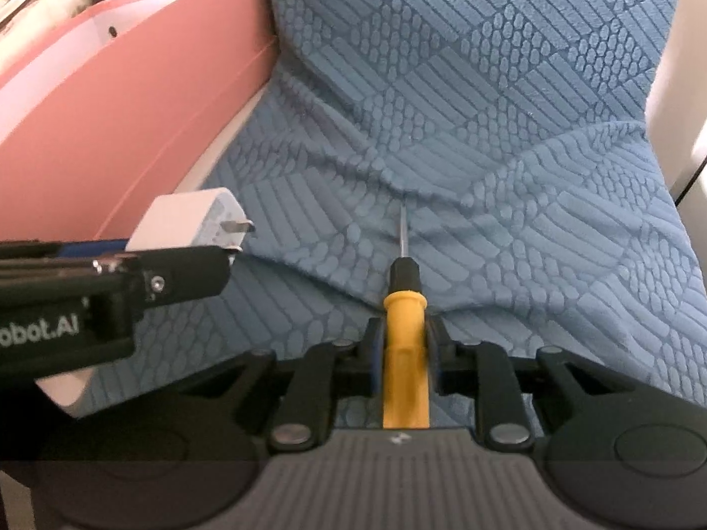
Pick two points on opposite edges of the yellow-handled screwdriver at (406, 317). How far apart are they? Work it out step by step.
Actual size ~ 1.5 cm
Edges: (386, 317), (424, 317)
Apparent size = 424 - 386 = 38 px
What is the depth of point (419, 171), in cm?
25.2
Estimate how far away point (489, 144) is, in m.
0.272
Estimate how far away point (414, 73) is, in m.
0.287
